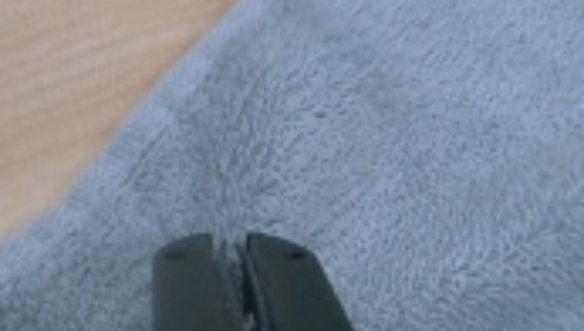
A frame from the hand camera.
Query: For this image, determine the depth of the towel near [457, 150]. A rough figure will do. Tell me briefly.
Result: Somewhere near 13 cm.
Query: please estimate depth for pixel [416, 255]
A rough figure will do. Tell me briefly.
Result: Looks like 11 cm.
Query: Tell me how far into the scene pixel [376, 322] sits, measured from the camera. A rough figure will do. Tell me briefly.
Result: That's 10 cm.
